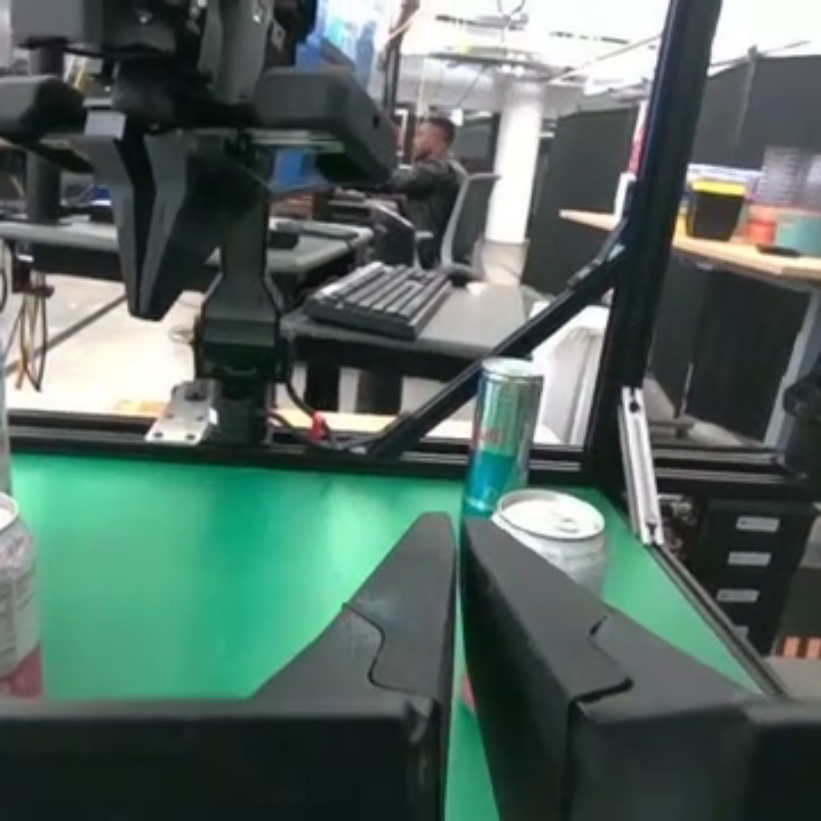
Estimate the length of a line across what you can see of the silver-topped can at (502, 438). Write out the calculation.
Actual size ≈ 5.0 cm
Edge pixels: (473, 433), (531, 444)
Apparent size = sqrt((531 - 473)^2 + (444 - 433)^2) = 59 px
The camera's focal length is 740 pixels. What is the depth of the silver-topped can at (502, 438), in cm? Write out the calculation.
Distance = focal length * actual size / apparent size = 740 * 5.0 / 59 = 62.7 cm
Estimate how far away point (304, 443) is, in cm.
73.5
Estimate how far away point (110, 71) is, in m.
0.306
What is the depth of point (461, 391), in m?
0.709
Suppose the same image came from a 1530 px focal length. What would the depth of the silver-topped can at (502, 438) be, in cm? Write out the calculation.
Distance = focal length * actual size / apparent size = 1530 * 5.0 / 59 = 129.7 cm
